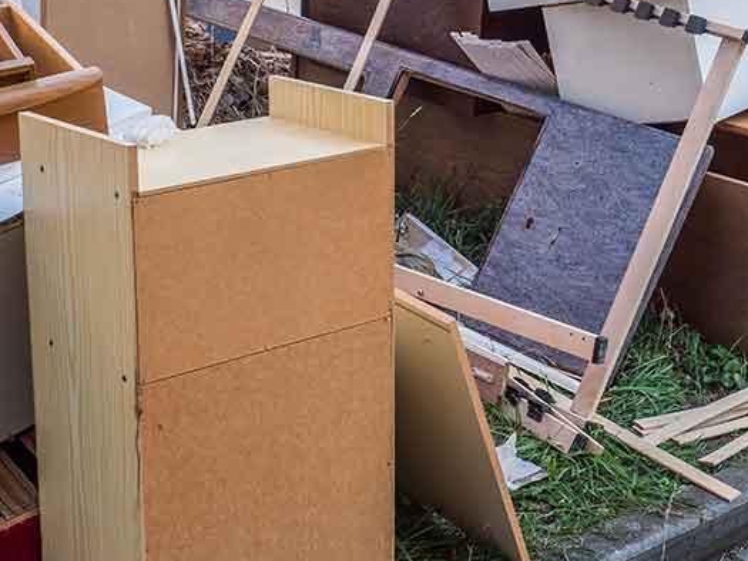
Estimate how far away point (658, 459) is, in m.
3.455
